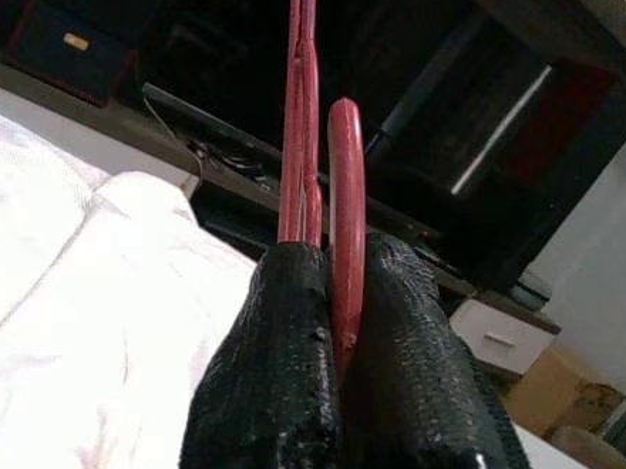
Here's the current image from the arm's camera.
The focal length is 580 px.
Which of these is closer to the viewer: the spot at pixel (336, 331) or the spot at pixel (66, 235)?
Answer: the spot at pixel (336, 331)
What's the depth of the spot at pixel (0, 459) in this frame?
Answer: 21.2 cm
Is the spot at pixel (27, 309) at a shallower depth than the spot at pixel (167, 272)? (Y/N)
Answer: Y
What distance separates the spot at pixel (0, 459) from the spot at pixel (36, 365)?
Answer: 5.9 cm
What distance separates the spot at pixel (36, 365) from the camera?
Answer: 26.5 cm
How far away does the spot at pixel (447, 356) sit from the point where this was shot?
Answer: 6.7 cm
